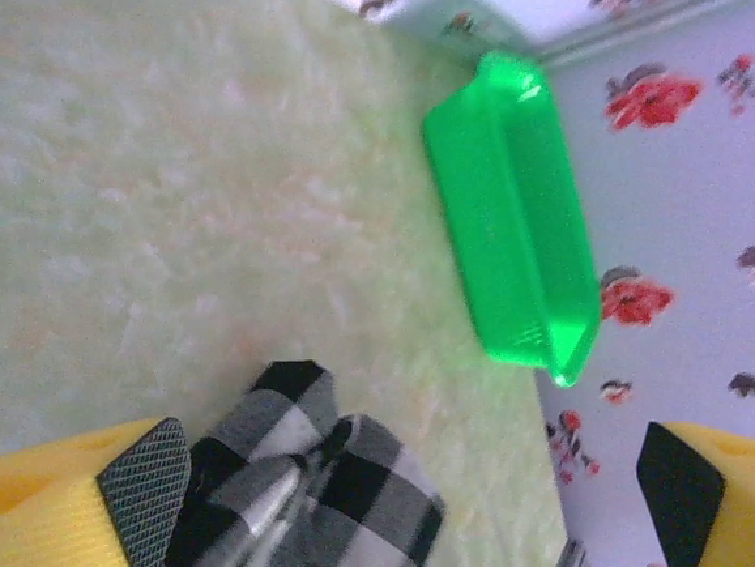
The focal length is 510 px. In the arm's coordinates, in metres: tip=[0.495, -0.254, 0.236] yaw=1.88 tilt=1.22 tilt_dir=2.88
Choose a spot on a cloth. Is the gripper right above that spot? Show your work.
Cloth: pixel (297, 485)
Spot straight below the gripper: left of the image
Error right in the image ≈ 0.128 m
Error up in the image ≈ -0.018 m
Image right, in the arm's axes = (cos(yaw), sin(yaw)) = (cos(1.88), sin(1.88)) = (-0.304, 0.953)
Image up, in the arm's axes = (-sin(yaw), cos(yaw)) = (-0.953, -0.304)
Move = error right × image right + error up × image up = 0.128 × (-0.304, 0.953) + (-0.018) × (-0.953, -0.304) = (-0.022, 0.127) m
Goal = tip + move = (0.495, -0.254) + (-0.022, 0.127) = (0.473, -0.127) m
Length of the move = √((-0.022)² + 0.127²) = 0.129 m
Lined up (within 0.02 m)? 0.129 ≥ 0.02, so no
